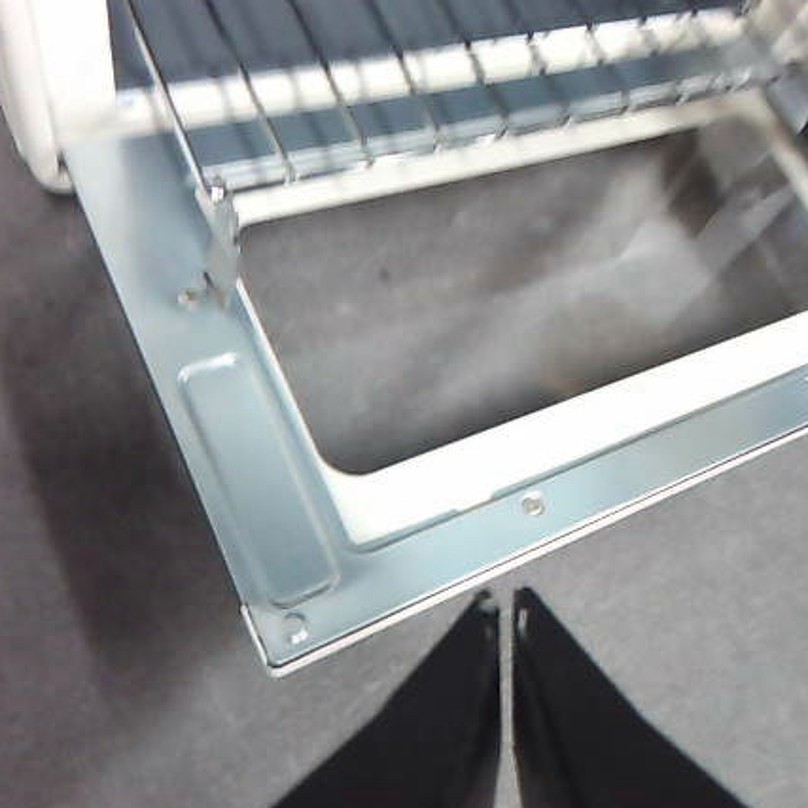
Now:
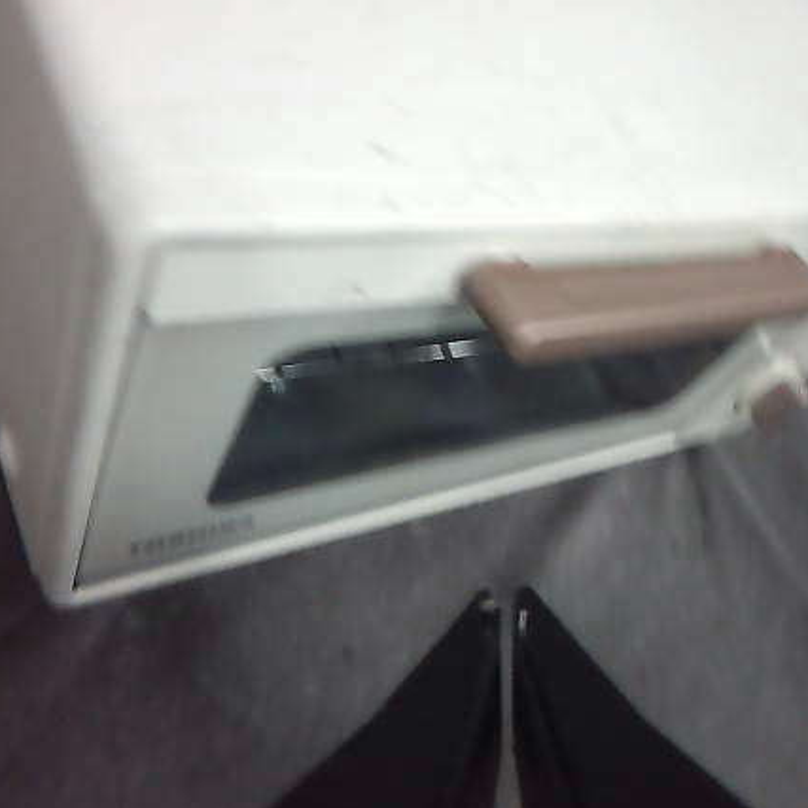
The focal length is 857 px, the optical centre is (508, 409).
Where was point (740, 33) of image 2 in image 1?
out of view
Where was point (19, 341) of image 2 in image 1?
out of view
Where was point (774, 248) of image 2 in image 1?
out of view
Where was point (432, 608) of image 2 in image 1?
[476, 232]
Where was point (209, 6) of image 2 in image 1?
out of view
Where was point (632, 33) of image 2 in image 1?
out of view
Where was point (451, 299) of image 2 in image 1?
out of view
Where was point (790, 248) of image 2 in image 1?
out of view
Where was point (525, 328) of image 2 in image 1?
out of view
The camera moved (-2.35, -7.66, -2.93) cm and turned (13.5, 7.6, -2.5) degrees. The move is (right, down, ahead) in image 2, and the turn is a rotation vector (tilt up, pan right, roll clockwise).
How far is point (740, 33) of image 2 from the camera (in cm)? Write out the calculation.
Match in image 1: out of view, so can't triangulate
Depth by eye ≈ 33.8 cm
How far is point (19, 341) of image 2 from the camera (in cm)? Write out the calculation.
Match in image 1: out of view, so can't triangulate
Depth by eye ≈ 23.5 cm
